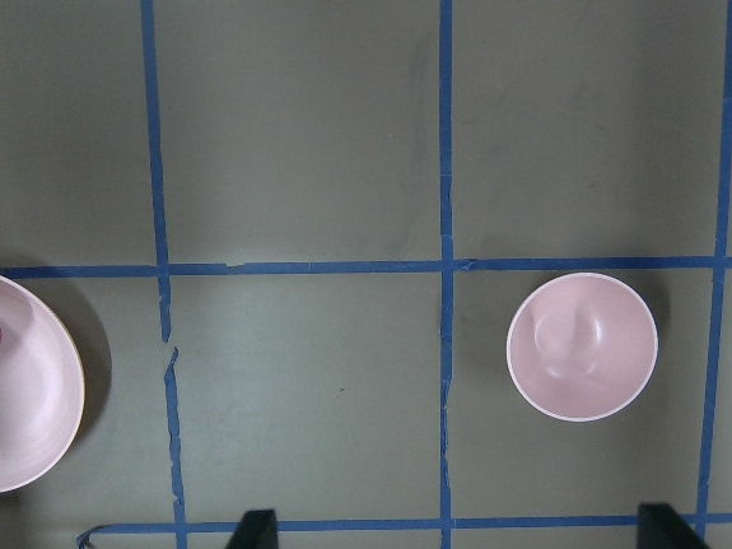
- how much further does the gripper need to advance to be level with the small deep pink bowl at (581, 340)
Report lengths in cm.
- Roughly 36.2 centimetres
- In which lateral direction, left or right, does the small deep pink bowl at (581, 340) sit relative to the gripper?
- Right
